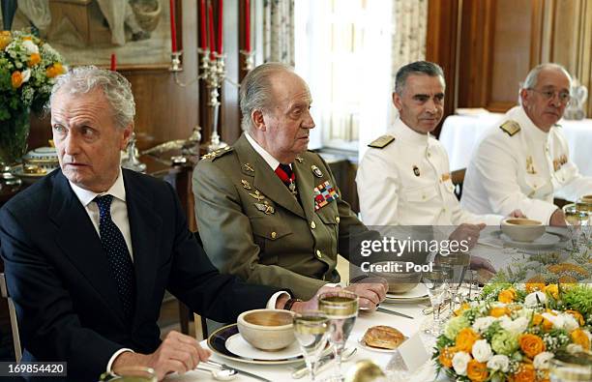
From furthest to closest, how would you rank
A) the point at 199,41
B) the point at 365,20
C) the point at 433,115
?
the point at 365,20 → the point at 199,41 → the point at 433,115

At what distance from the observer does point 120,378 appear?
53.0 inches

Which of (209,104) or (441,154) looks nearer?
(441,154)

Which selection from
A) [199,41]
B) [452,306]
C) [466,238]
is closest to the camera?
[452,306]

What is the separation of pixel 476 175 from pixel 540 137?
37 centimetres

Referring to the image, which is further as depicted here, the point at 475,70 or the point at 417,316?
the point at 475,70

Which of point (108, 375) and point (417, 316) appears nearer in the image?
point (108, 375)

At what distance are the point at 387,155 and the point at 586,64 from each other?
315 centimetres

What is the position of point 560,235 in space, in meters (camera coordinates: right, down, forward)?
(0.94, 0.16, 2.90)

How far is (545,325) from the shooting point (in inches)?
60.6

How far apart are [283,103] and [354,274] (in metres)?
0.58

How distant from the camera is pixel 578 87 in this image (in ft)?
18.1

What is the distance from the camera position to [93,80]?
2027 millimetres

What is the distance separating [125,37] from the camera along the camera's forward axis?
4.48 m

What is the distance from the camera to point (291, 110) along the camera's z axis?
8.46 feet

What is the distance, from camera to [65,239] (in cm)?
196

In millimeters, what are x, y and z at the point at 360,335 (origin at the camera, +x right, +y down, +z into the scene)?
(150, 336, 1901)

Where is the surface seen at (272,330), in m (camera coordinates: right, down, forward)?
(-0.05, 0.30, 1.73)

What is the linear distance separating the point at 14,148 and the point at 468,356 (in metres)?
2.45

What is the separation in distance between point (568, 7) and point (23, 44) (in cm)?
406

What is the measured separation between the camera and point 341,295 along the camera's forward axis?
1.55 metres

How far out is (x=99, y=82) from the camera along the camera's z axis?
6.67 ft

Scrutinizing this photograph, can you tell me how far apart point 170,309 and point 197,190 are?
2216mm
